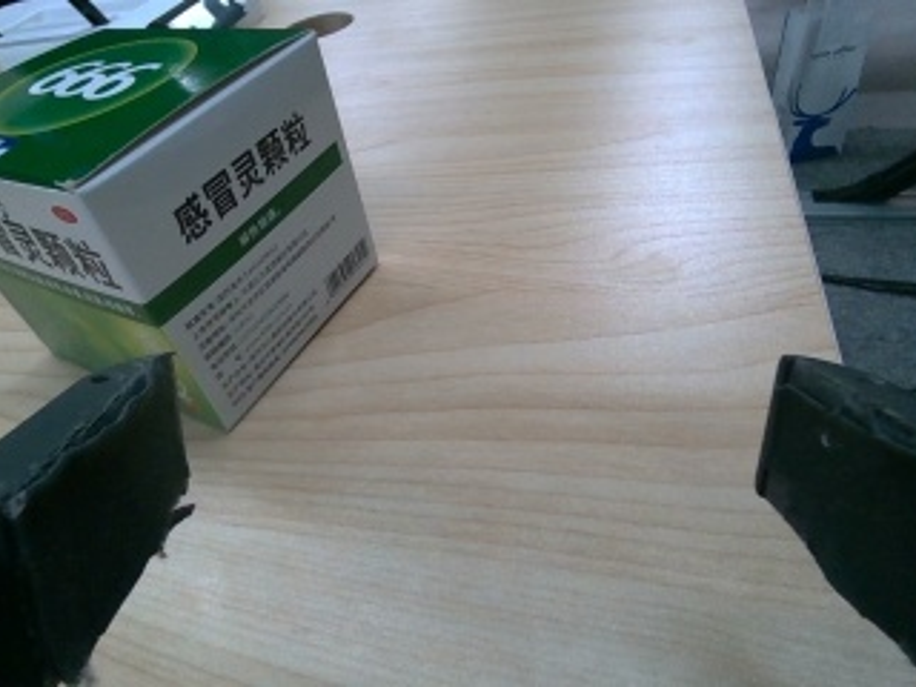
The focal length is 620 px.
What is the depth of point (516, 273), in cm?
18.9
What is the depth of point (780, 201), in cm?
19.1
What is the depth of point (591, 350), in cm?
16.2
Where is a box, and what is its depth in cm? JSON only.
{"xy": [158, 216], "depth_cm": 13.0}
